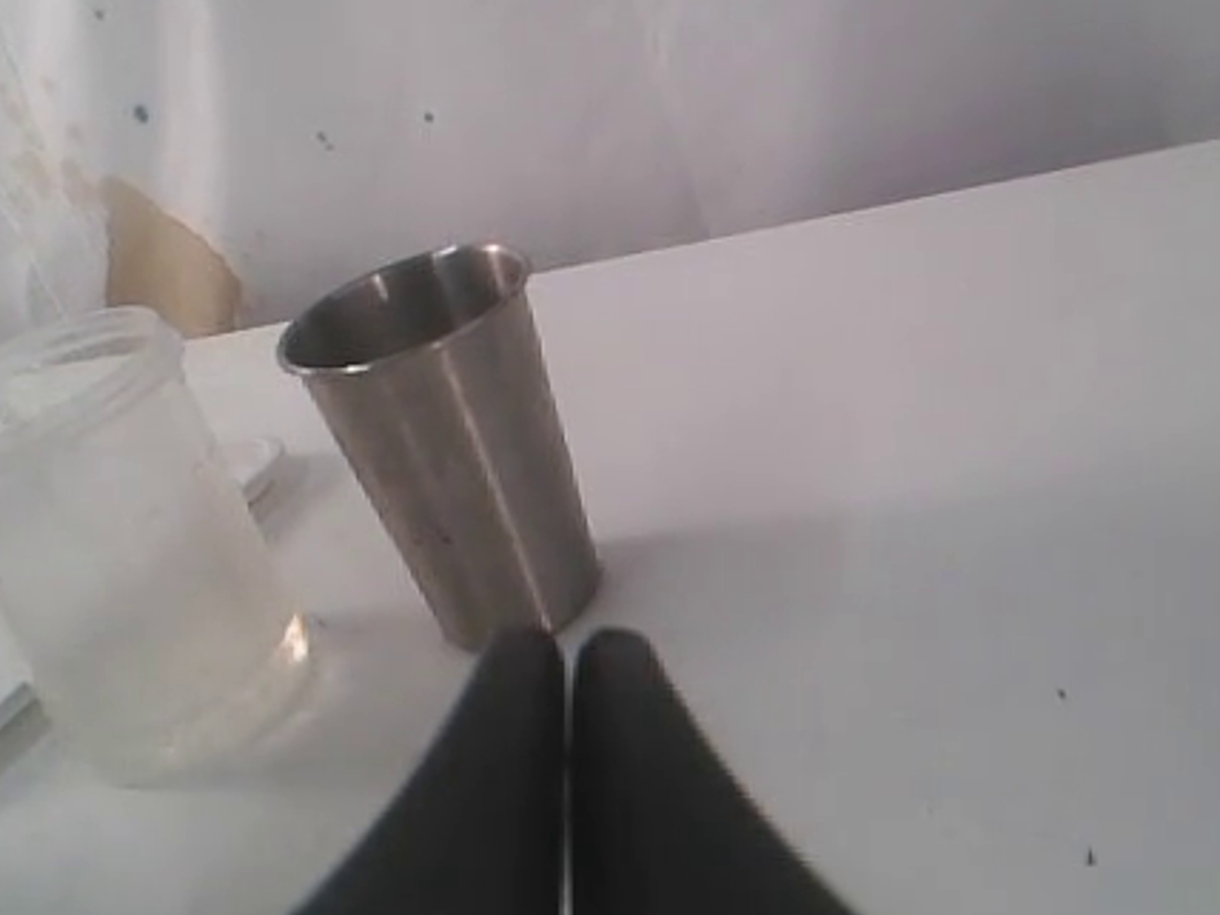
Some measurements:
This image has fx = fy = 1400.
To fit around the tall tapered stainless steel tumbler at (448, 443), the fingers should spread seven centimetres.
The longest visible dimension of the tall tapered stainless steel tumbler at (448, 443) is fourteen centimetres.
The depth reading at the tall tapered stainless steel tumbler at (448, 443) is forty-four centimetres.
